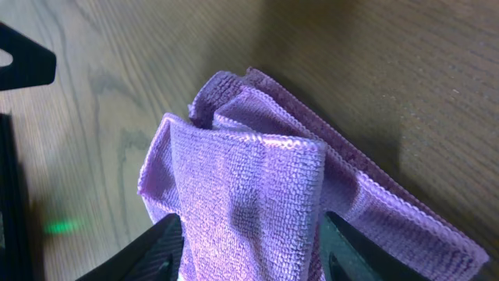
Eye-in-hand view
What is the forward (approach-axis) distance from the jaw tips to the cloth at <250, 170>? Answer in a sentence. Along where the gripper points, the separation between its tips and the cloth at <250, 170> is 1.9 centimetres.
Where do I need to move, side to side and up and down, to be pointing at the cloth at <250, 170>? Answer in a sentence. In the plane normal to the approach direction, the tool must move to align with the cloth at <250, 170> by 0.1 centimetres right and 1.6 centimetres up.
